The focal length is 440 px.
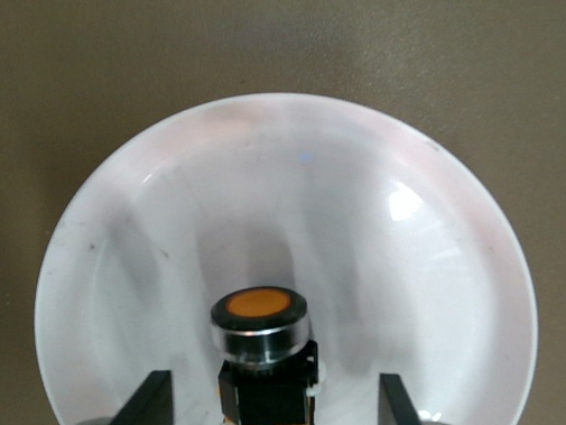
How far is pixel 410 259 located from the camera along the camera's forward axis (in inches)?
6.43

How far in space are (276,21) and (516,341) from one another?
14.7cm

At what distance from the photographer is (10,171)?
176 mm

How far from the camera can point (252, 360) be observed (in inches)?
5.53

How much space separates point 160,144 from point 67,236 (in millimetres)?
48

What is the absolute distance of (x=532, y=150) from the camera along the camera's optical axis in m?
0.158

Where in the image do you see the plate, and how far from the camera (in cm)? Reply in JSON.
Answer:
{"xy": [439, 242], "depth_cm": 16.0}

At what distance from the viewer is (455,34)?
15.4 centimetres

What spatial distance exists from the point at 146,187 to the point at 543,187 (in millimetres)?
150

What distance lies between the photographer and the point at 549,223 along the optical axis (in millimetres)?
162

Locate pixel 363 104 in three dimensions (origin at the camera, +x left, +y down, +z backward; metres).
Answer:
(-0.030, -0.040, -0.161)

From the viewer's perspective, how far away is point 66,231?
15.8 cm

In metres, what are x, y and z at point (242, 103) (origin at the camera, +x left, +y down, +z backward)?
(0.013, -0.036, -0.148)

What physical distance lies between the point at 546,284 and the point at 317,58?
4.95 inches

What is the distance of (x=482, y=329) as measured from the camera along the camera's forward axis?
0.531 feet
